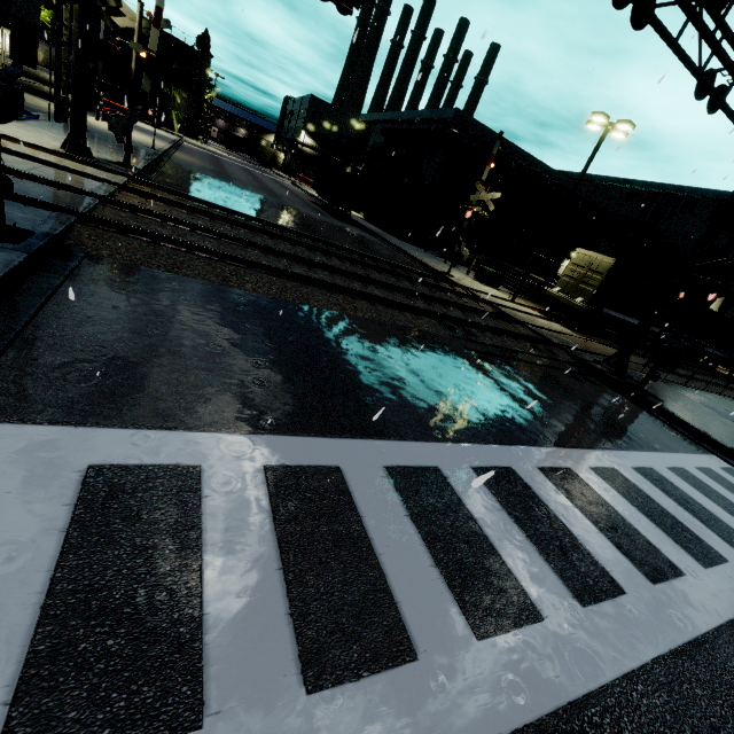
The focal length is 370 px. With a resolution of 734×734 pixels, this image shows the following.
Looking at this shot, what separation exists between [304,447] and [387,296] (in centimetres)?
846

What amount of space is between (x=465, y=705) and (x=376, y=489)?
1848 mm

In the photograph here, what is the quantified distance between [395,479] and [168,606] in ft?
8.02

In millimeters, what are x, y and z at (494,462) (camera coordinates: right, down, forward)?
(1850, 1385, 5309)

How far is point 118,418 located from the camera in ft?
11.4

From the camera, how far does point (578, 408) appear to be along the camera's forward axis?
9.06m

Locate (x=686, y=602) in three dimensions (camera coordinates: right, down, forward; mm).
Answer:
(3610, 2664, 4148)

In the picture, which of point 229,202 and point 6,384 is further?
point 229,202

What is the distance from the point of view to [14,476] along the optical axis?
2.65 meters

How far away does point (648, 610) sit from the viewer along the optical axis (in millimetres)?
3816

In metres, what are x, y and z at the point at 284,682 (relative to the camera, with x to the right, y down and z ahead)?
(-0.49, 1.88, 2.18)

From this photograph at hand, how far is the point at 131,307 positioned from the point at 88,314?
62 centimetres

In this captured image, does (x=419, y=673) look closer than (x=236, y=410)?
Yes

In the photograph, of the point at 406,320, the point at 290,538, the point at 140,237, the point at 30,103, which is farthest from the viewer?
the point at 30,103

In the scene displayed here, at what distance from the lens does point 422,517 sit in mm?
3799

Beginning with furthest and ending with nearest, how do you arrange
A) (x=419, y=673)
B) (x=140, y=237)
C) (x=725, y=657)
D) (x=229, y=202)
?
(x=229, y=202), (x=140, y=237), (x=725, y=657), (x=419, y=673)

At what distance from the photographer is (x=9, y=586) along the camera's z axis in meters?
2.10

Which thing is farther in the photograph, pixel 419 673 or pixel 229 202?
pixel 229 202

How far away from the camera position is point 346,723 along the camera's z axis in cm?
212

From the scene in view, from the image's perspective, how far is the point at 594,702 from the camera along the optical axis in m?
2.76

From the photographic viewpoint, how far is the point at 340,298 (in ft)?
31.1

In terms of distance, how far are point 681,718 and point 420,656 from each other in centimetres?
226

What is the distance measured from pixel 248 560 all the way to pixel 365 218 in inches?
1705
